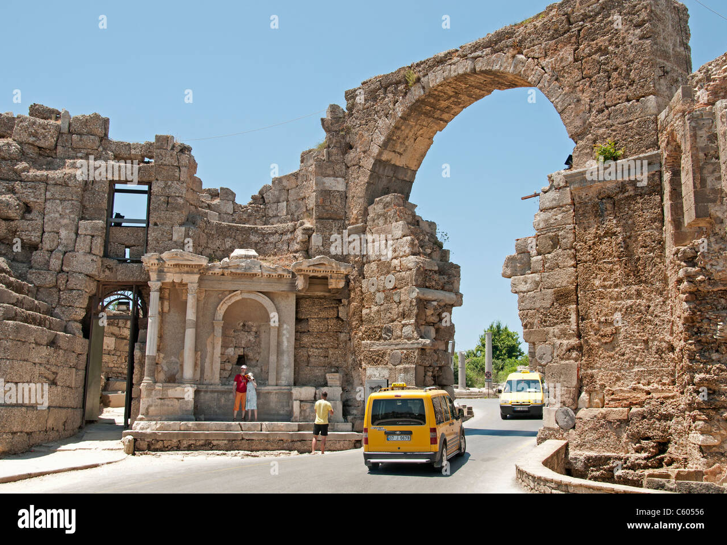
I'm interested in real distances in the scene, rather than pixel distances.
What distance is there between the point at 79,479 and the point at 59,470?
93 centimetres

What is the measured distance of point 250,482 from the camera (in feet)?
32.2

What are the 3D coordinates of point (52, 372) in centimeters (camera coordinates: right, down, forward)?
(-675, 217, 1443)

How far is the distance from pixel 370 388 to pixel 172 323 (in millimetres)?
4942

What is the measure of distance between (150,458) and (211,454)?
1.20 metres

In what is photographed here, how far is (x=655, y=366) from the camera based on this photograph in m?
10.5

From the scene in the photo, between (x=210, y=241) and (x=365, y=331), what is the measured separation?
4.96m

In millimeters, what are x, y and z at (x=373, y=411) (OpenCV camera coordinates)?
(168, 2273, 10899)

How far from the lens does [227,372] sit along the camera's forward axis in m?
15.9

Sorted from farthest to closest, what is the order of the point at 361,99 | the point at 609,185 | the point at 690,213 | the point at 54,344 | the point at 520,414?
the point at 520,414, the point at 361,99, the point at 54,344, the point at 609,185, the point at 690,213

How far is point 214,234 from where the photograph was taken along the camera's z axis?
58.3 feet

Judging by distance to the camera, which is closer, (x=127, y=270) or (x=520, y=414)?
(x=127, y=270)

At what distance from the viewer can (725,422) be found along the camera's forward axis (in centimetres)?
875

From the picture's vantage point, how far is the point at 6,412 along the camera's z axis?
1265 cm

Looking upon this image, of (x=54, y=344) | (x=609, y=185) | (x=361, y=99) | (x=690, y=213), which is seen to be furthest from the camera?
(x=361, y=99)

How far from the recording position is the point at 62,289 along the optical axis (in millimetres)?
16050

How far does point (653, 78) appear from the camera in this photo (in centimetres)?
1156

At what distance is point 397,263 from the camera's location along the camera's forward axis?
51.4 ft

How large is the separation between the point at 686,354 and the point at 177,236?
12.1 metres

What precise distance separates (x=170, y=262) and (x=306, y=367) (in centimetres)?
415

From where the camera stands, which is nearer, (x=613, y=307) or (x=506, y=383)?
(x=613, y=307)

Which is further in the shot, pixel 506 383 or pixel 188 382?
pixel 506 383

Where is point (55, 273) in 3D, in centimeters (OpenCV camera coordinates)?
(-743, 3, 1603)
